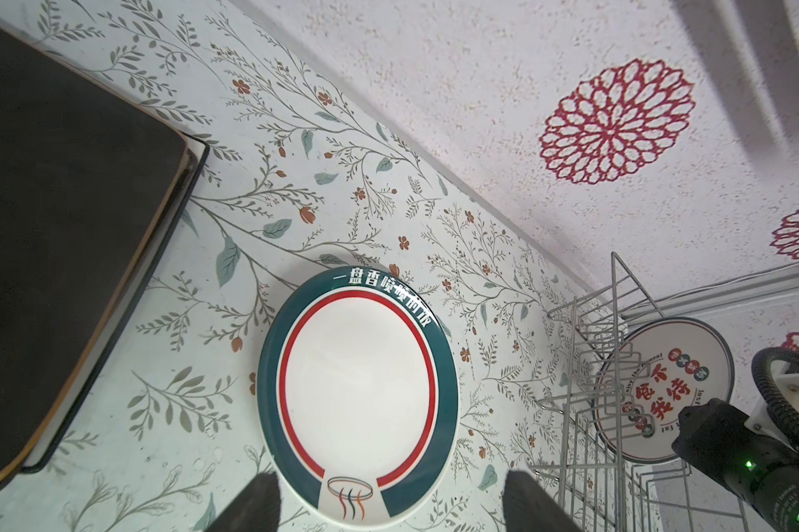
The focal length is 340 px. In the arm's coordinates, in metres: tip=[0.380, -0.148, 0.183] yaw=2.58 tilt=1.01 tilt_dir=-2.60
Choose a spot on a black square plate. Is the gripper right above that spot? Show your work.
Black square plate: at (43, 261)
Where the gripper would land: (233, 467)
Offset right in the image ≈ -0.117 m
Offset up in the image ≈ 0.093 m
Image right, in the arm's axes = (cos(yaw), sin(yaw)) = (cos(2.58), sin(2.58)) = (-0.846, 0.533)
Image up, in the arm's axes = (-sin(yaw), cos(yaw)) = (-0.533, -0.846)
Move = offset right · image right + offset up · image up = -0.117 · (-0.846, 0.533) + 0.093 · (-0.533, -0.846) = (0.049, -0.141) m
Goal = tip + move = (0.380, -0.148) + (0.049, -0.141) = (0.429, -0.289) m
Length of the move = √(0.049² + (-0.141)²) = 0.149 m
Lined up (within 0.02 m)? 0.149 ≥ 0.02, so no
